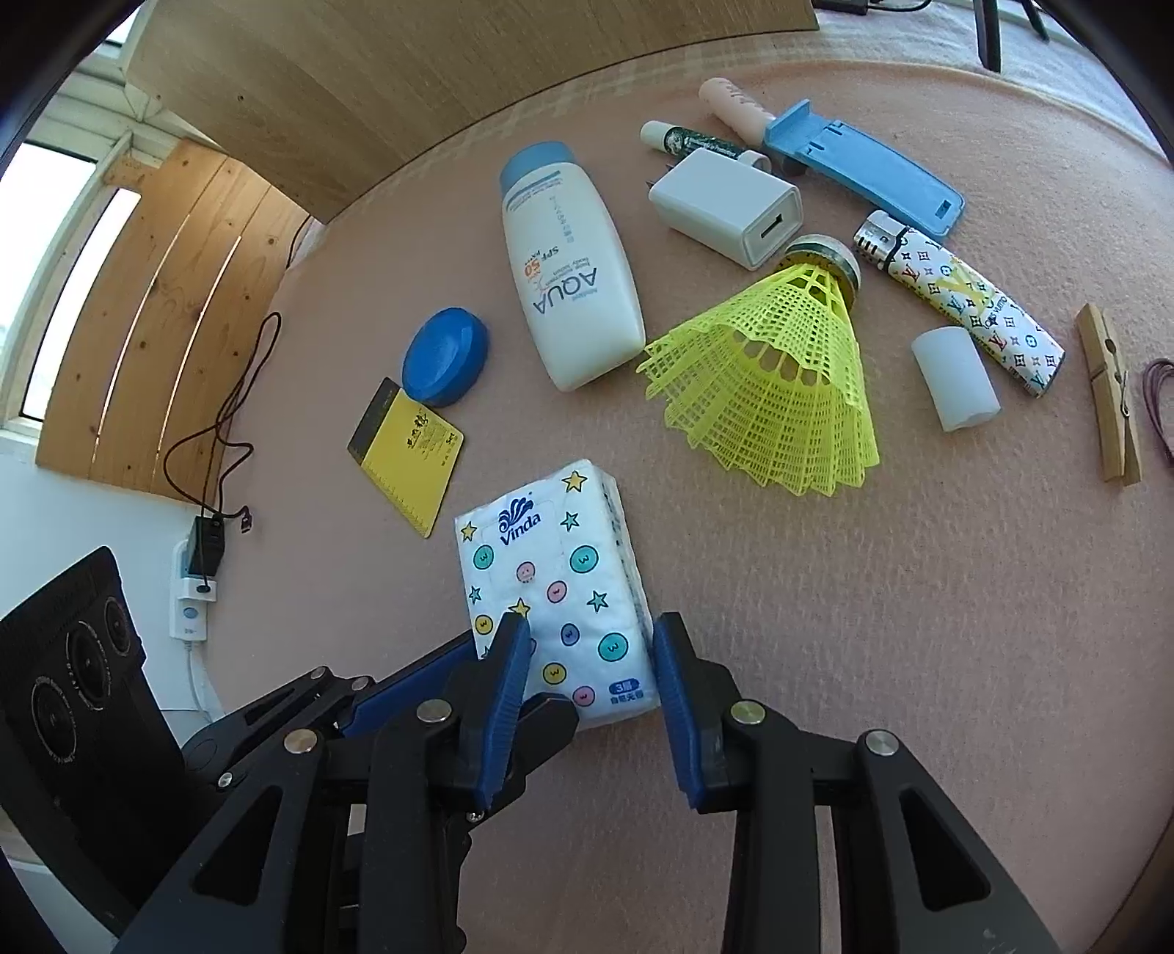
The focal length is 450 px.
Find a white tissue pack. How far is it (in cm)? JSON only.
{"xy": [548, 551], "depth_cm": 12.6}
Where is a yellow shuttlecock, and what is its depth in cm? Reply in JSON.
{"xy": [760, 379], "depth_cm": 12.8}
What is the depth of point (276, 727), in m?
0.109
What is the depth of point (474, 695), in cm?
8.3
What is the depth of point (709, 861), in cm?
11.2
